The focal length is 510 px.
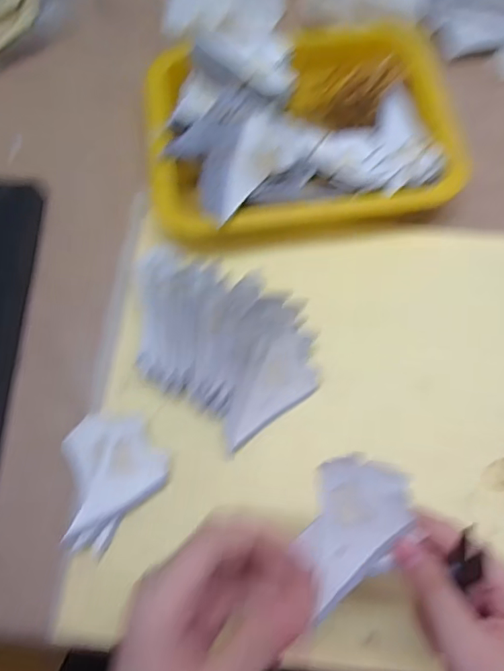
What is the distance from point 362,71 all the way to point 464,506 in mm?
355

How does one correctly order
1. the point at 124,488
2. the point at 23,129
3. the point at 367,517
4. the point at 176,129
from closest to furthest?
1. the point at 367,517
2. the point at 124,488
3. the point at 176,129
4. the point at 23,129

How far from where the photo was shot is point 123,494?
0.360 metres

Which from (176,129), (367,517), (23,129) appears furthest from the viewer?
(23,129)

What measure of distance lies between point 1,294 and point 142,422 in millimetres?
154

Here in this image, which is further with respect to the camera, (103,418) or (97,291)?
(97,291)

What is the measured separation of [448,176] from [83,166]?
31.9 centimetres

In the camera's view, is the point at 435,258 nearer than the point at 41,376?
No

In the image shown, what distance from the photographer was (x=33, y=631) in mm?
346

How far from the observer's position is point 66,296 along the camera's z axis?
0.413m

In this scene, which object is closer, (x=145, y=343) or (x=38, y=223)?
(x=145, y=343)

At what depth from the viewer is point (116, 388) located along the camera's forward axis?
1.262 feet

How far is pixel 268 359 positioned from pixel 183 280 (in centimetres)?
8.3

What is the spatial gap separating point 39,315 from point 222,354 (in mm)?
155

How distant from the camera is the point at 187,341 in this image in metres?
0.374

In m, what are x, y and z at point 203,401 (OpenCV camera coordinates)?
(-0.035, 0.047, 0.375)

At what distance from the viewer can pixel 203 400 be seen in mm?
375

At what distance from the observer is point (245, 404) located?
367mm

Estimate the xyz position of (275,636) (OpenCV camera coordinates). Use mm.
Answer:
(10, 123, 222)

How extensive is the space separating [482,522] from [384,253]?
8.55 inches

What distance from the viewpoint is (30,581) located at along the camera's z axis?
0.356 m

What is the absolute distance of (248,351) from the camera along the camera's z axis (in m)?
0.355

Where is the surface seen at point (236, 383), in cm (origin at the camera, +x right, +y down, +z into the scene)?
(-1.0, 3.3, 36.3)
